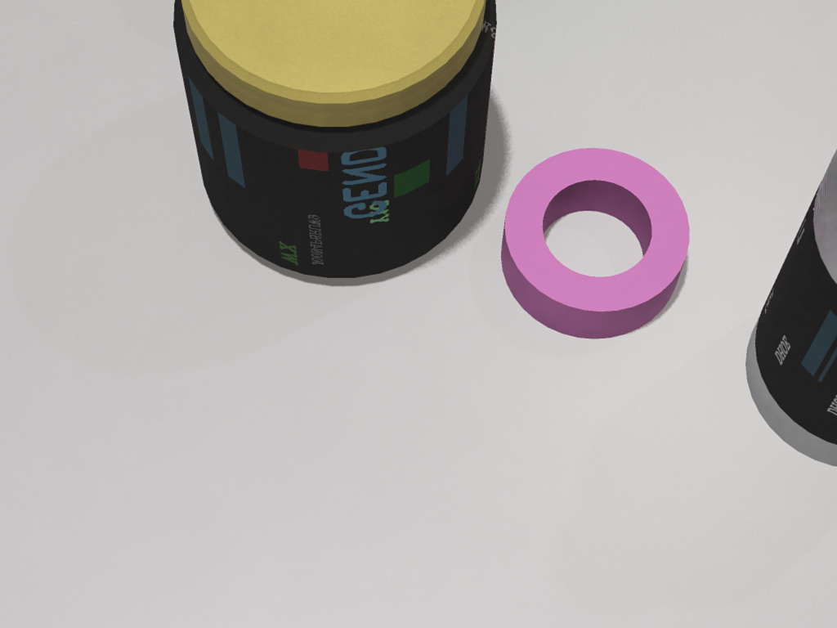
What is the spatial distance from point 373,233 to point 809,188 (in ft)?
0.47

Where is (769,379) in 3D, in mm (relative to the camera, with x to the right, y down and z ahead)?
(98, 18, 481)

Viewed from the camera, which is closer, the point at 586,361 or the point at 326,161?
the point at 326,161

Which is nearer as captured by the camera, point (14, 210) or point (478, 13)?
point (478, 13)

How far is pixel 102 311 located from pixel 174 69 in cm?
8.6

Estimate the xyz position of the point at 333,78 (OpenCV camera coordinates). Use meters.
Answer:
(-0.021, -0.059, 0.428)

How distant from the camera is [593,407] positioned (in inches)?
19.60

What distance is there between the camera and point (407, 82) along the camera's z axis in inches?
16.89

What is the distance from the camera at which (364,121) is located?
1.432ft

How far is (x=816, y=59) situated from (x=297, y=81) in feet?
0.66

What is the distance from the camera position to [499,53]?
1.802 ft

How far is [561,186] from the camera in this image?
0.51 metres

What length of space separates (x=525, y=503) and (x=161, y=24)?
19.6cm

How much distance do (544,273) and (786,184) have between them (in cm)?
9.0

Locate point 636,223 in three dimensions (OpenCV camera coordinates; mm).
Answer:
(65, -27, 517)

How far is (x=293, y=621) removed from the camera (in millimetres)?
470

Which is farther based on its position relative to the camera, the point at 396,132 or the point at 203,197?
the point at 203,197

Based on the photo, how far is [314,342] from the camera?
505 millimetres

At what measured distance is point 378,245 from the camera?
49.2 centimetres

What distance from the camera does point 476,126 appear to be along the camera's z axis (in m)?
0.48

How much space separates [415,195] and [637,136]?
0.10 metres
